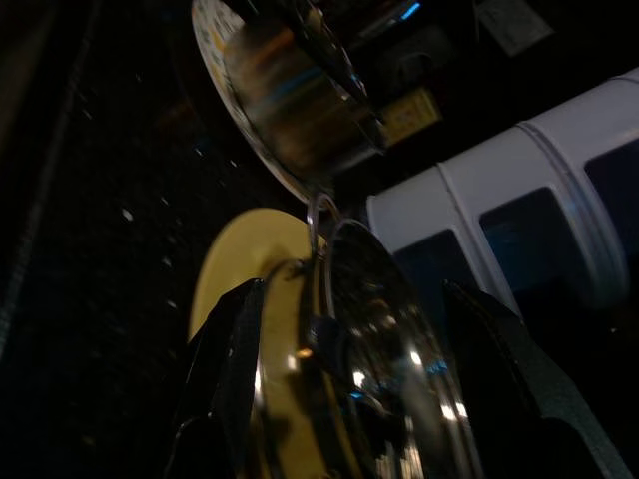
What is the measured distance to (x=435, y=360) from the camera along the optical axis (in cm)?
24.5

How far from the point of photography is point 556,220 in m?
0.404

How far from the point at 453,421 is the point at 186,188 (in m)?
0.193

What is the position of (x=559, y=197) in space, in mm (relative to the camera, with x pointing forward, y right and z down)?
(397, 235, -34)

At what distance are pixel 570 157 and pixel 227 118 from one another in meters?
0.334

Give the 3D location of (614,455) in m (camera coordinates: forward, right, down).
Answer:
(0.060, 0.043, 0.033)

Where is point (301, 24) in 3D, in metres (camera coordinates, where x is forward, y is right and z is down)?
(0.227, -0.011, -0.116)

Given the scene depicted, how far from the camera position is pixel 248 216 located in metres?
0.211

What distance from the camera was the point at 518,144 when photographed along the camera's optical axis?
444 mm

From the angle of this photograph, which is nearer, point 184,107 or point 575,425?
point 575,425

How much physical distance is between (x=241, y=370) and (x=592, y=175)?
0.423 m

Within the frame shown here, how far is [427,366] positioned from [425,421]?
0.102 feet

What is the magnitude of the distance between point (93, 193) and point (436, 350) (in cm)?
20.4

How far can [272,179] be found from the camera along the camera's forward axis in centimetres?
30.8

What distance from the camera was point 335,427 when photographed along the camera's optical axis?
0.445 ft

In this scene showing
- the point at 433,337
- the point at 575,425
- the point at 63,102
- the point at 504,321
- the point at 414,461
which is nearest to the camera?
the point at 575,425

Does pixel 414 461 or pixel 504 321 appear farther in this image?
pixel 414 461

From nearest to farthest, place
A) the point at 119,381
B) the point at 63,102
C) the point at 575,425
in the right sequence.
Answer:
the point at 575,425
the point at 119,381
the point at 63,102

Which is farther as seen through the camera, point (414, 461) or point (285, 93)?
point (285, 93)

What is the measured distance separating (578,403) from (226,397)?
0.199 ft

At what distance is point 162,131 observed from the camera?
0.207 meters

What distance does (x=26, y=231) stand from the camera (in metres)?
0.122

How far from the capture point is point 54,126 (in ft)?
0.490
